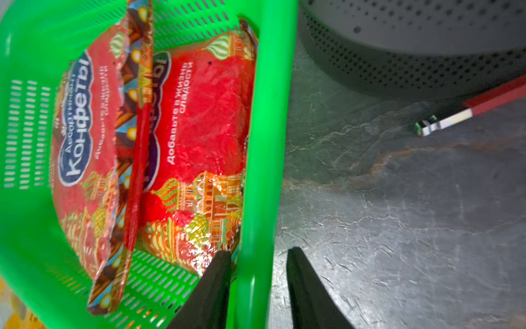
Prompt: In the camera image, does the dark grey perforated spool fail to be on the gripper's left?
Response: yes

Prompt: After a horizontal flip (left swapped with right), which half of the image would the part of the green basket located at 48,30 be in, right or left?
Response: right

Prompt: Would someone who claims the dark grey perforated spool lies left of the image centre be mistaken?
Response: yes

